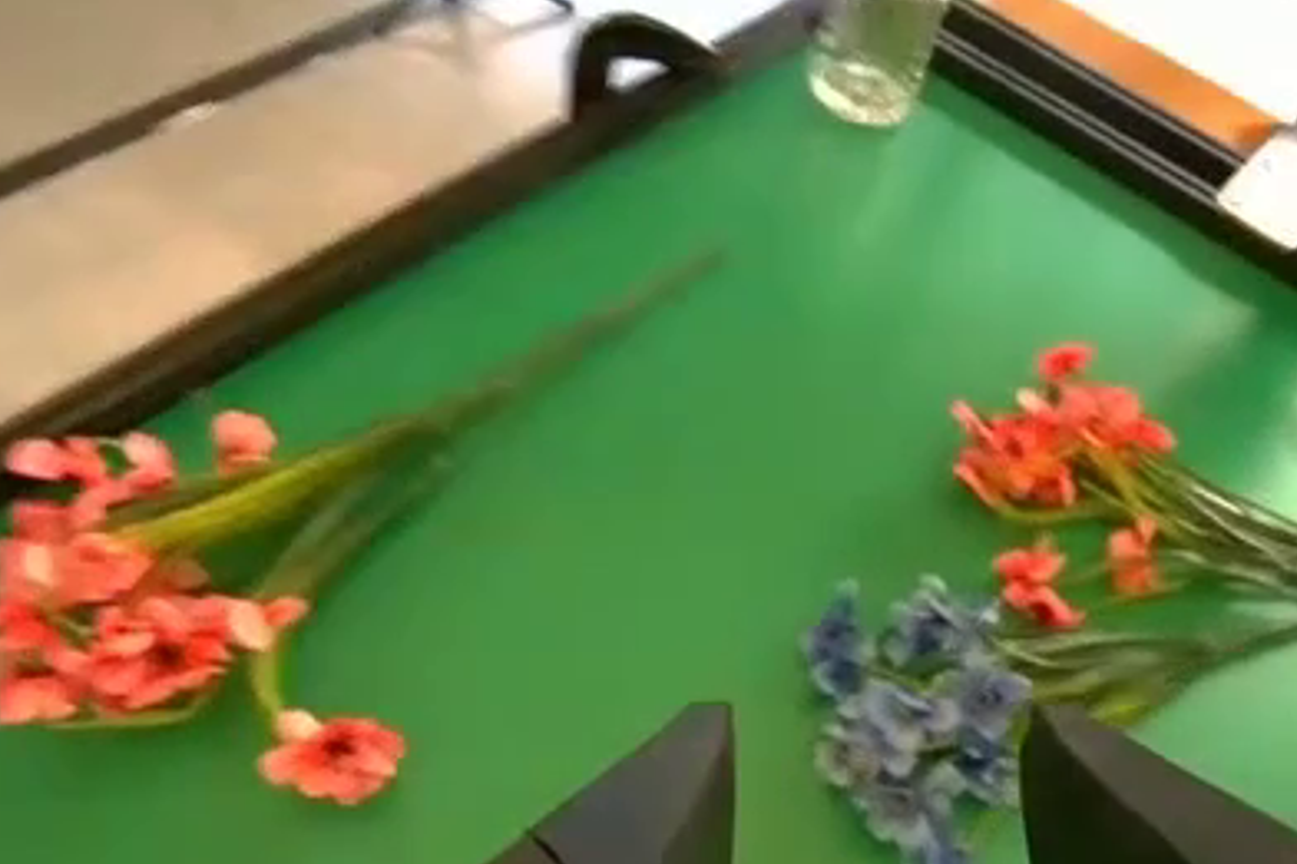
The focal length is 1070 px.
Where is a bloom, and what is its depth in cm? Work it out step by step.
Pixel: (332, 759)
Endpoints: (276, 745), (396, 769)
Span in the image = √((396 - 276)² + (769 - 745)²) = 122 px
Physical span ≈ 3.8 cm
Depth = focal length × physical span / span in the image = 1070 × 3.8 / 122 = 33.3 cm
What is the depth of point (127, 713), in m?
0.349
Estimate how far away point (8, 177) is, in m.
1.580
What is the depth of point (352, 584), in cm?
40.8
